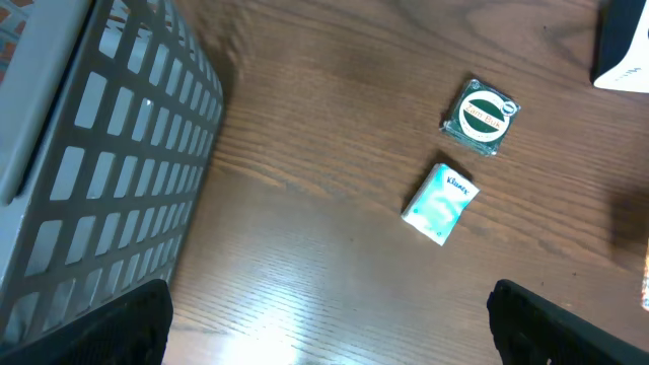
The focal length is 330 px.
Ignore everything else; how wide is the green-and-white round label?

2.2 inches.

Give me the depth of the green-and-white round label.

14.1 inches.

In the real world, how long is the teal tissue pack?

2.9 inches.

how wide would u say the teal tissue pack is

1.9 inches.

